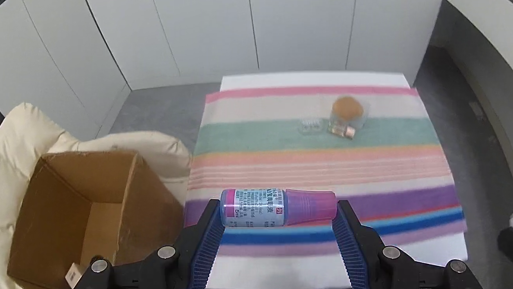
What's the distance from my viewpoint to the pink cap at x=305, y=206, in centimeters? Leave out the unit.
11.1

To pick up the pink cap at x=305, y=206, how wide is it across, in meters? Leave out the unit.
0.015

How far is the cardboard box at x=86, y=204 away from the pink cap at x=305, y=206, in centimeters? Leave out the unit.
62.8

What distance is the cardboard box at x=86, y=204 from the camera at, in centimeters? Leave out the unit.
46.3

